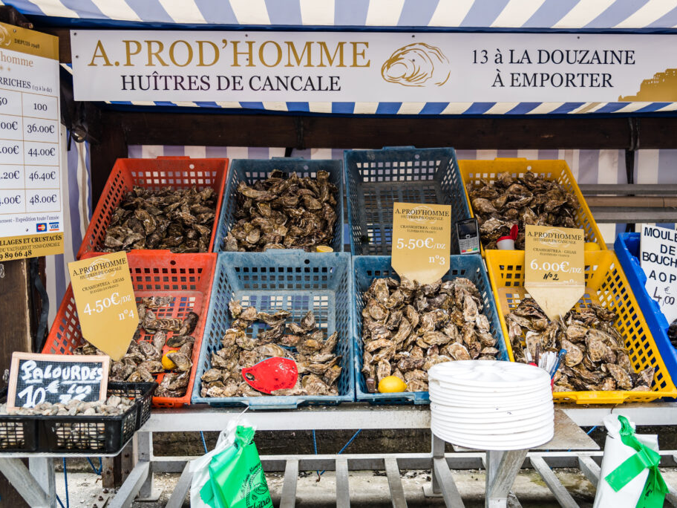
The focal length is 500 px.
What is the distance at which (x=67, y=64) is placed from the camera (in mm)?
2669

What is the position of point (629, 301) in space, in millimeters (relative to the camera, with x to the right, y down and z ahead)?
(1414, 232, 2369)

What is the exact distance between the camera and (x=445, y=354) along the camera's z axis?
7.38ft

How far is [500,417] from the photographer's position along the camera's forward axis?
161cm

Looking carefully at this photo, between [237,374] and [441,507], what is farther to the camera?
[441,507]

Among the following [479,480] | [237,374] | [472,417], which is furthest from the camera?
[479,480]

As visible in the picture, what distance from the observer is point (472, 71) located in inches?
90.4

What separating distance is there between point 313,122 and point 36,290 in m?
1.95

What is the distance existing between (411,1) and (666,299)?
1.86 m

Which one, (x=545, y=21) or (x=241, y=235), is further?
(x=241, y=235)

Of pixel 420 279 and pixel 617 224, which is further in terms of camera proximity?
pixel 617 224

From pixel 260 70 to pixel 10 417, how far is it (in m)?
1.69

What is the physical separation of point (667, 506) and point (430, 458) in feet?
4.24

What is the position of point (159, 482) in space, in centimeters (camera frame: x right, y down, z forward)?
(-120, 153, 336)

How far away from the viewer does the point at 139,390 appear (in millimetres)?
1979

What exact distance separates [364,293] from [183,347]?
92 centimetres

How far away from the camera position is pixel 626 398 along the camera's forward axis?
6.59ft

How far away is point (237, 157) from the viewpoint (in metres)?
3.47

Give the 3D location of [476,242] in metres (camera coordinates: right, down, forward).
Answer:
(0.74, -0.06, 2.63)

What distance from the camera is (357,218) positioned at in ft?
10.1

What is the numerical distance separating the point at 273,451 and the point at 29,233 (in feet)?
7.88

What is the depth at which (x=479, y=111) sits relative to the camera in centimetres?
325

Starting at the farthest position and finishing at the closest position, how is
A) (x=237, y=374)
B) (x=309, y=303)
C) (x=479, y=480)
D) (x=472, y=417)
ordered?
(x=479, y=480), (x=309, y=303), (x=237, y=374), (x=472, y=417)
